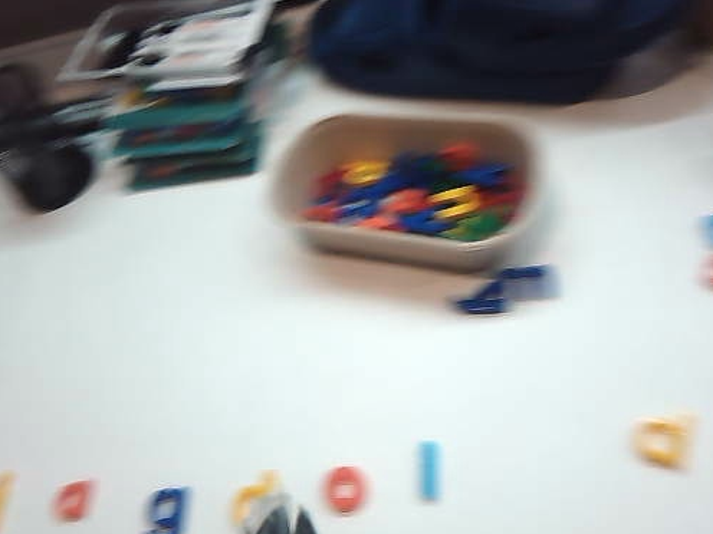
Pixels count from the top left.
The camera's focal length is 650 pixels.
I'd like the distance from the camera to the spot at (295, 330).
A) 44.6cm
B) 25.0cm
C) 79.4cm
A
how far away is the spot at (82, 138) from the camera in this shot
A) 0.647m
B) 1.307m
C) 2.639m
A
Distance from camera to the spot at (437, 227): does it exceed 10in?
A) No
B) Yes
B
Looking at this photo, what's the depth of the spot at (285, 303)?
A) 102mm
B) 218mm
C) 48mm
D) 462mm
D
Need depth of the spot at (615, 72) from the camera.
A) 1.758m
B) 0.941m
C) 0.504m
C
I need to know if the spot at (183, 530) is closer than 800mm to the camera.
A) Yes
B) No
A
